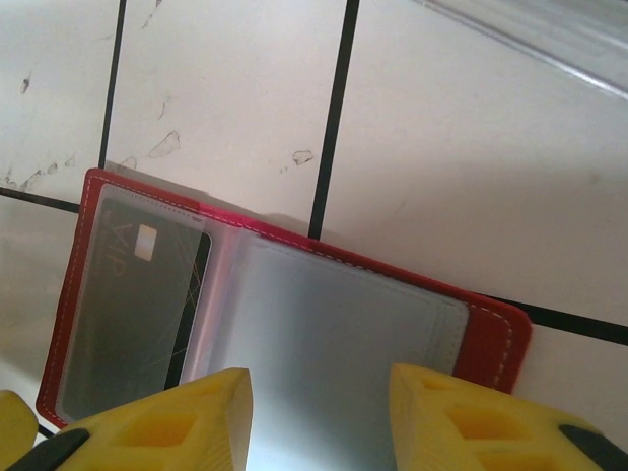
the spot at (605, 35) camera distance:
9 cm
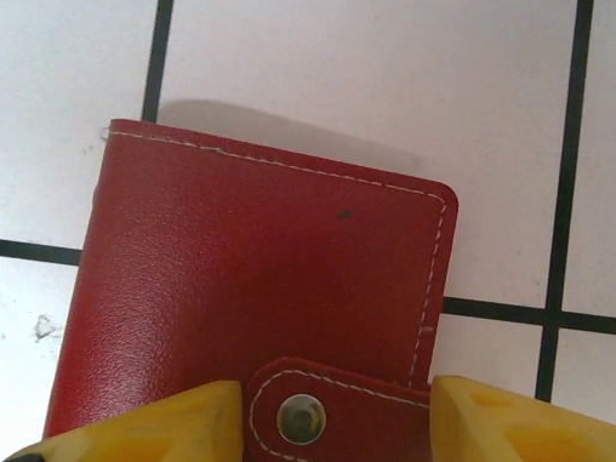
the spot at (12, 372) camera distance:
12 cm
